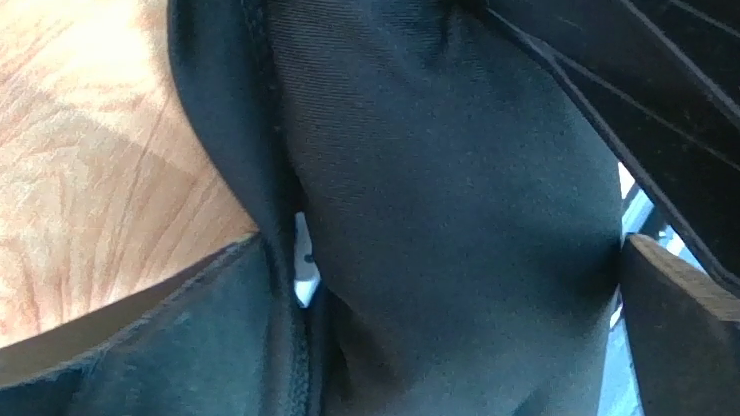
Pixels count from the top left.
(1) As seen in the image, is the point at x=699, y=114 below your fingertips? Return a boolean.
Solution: false
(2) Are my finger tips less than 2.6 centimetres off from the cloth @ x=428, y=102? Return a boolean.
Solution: false
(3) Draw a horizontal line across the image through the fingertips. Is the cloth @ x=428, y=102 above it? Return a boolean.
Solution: true
